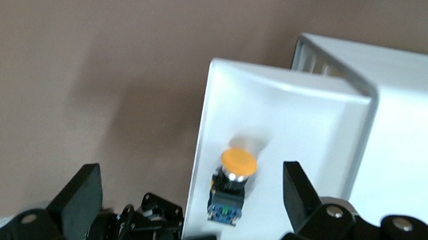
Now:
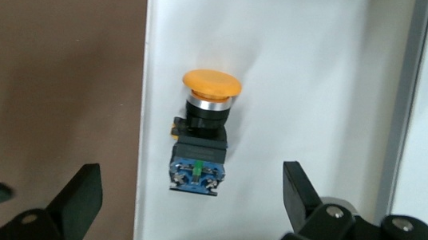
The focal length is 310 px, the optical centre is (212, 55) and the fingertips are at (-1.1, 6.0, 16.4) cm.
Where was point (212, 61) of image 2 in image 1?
[238, 146]
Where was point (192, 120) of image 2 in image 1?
[225, 185]
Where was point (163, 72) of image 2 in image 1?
[208, 147]
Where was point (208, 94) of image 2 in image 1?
[235, 170]
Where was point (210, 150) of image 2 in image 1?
[234, 201]
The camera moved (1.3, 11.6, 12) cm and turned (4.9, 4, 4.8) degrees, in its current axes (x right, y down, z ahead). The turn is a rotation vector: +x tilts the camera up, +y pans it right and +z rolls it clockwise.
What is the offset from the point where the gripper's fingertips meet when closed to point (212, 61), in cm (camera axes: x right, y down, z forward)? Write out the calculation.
In image 1: (238, 146)
Lens distortion: small
With the camera's turn undone = (238, 146) rotated by (-4.9, -4, -4.8) degrees = (226, 173)
Disparity in y = 173 - 61 = 112 px
Pixels from centre = 173 - 55 = 118 px
Depth = (focal length * move down - pixels from centre * move ahead) / disparity = (310 * 11.6 - 118 * 12) / 112 = (3596 - 1416) / 112 = 2180 / 112 = 19.5 cm
Right of the camera = (x - centre x) * depth / focal length = (212 - 212) * 19.5 / 310 = 0.0 cm
Down from the camera = (y - centre y) * depth / focal length = (61 - 55) * 19.5 / 310 = 0.4 cm
From the fingertips = (right, down, depth) - fingertips = (0.0, 0.4, 19.5) - (-1.1, 6.0, 16.4) = (1.1, -5.6, 3.1) cm
Would closing now pinch that exact spot? no
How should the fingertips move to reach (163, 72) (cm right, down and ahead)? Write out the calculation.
In image 1: (208, 147)
Lens distortion: small
With the camera's turn undone = (208, 147) rotated by (-4.9, -4, -4.8) degrees = (195, 178)
Disparity in y = 178 - 72 = 106 px
Pixels from centre = 178 - 55 = 123 px
Depth = (focal length * move down - pixels from centre * move ahead) / disparity = (310 * 11.6 - 123 * 12) / 106 = (3596 - 1476) / 106 = 2120 / 106 = 20.0 cm
Right of the camera = (x - centre x) * depth / focal length = (163 - 212) * 20.0 / 310 = -3.2 cm
Down from the camera = (y - centre y) * depth / focal length = (72 - 55) * 20.0 / 310 = 1.1 cm
From the fingertips = (right, down, depth) - fingertips = (-3.2, 1.1, 20.0) - (-1.1, 6.0, 16.4) = (-2.1, -4.9, 3.6) cm
Would closing now pinch that exact spot? no
